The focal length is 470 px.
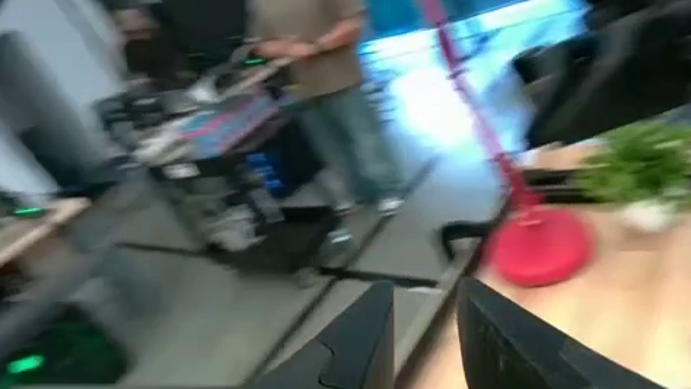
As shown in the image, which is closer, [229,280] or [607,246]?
[607,246]

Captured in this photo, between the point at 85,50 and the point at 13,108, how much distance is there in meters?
0.813

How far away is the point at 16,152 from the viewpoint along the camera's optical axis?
4456 millimetres

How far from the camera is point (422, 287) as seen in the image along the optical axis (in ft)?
6.974

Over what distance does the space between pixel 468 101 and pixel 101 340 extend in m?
2.550

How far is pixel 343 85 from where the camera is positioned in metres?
2.354

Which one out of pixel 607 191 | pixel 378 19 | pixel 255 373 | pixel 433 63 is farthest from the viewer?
pixel 378 19

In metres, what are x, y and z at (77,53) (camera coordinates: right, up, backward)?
(-2.388, 1.263, -4.500)

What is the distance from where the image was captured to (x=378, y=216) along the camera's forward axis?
2.770 meters

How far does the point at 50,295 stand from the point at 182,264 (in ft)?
3.429

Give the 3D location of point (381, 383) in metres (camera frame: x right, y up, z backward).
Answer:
(0.005, -0.028, -0.067)

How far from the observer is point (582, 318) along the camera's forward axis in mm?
547

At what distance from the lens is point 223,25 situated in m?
4.183

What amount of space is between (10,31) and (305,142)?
319.7 centimetres

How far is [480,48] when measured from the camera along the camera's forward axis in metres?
4.844

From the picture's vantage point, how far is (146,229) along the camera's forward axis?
4.682 metres

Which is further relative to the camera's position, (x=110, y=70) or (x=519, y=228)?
(x=110, y=70)

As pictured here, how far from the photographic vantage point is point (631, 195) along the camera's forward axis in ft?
1.784

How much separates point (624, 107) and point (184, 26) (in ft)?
13.984

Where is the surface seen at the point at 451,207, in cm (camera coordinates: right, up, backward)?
(58.9, -7.4, -258.6)

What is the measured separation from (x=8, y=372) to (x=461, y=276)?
2.569 m

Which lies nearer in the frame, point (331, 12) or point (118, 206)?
point (331, 12)

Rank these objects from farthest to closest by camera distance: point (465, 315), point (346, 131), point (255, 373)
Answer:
point (346, 131) > point (255, 373) > point (465, 315)
